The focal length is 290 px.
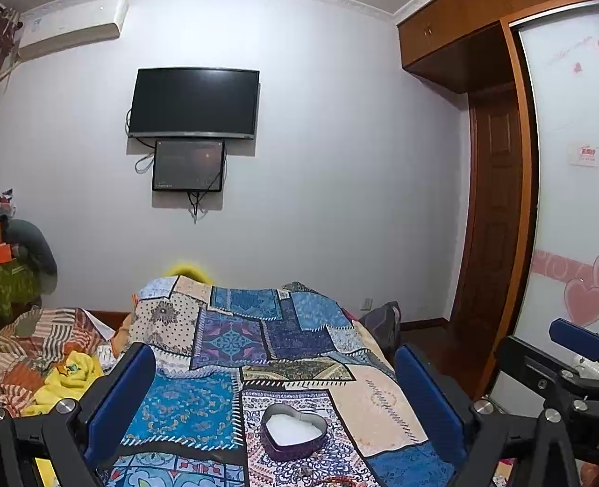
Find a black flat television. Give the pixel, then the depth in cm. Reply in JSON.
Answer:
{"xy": [194, 103], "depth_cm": 139.6}

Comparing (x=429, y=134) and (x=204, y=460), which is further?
(x=429, y=134)

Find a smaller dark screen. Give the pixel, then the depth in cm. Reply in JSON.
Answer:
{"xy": [188, 165], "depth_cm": 144.9}

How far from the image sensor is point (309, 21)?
156.3 cm

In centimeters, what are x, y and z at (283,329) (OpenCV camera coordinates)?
(-4.9, 27.7, 90.3)

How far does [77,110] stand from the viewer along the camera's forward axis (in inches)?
48.92

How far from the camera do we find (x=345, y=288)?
1.923 m

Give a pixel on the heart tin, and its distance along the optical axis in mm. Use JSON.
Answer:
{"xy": [294, 432], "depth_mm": 358}

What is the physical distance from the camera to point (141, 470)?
0.235 m

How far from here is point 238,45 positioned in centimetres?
147.4

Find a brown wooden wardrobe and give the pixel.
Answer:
(461,23)

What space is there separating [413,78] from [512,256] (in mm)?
1479

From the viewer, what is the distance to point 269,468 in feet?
0.975

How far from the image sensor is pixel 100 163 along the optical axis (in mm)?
1353

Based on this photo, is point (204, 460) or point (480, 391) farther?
point (480, 391)

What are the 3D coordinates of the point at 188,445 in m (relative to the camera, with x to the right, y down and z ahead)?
(-0.154, 0.286, 0.311)

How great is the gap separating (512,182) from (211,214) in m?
2.024

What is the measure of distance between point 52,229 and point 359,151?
2.039 m

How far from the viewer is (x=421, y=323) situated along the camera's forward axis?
2183mm

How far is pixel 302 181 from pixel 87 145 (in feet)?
4.449

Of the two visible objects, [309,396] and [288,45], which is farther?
[288,45]
